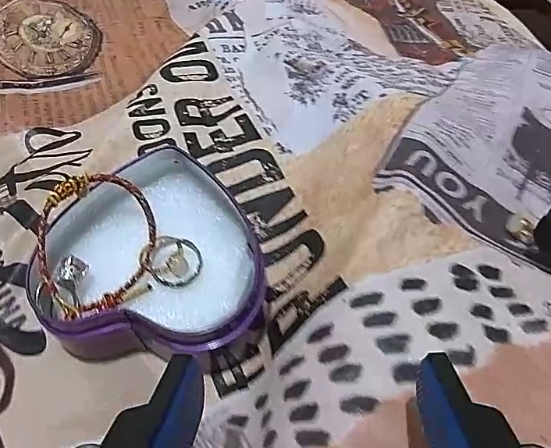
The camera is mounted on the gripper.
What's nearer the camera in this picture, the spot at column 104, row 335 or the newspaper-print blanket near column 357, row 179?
spot at column 104, row 335
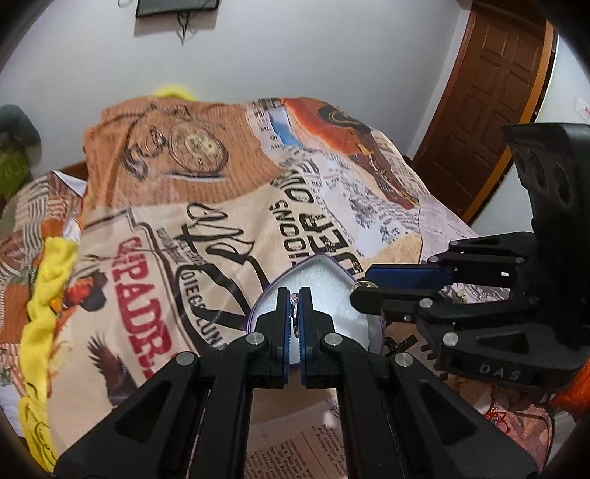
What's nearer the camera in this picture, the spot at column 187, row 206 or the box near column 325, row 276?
box near column 325, row 276
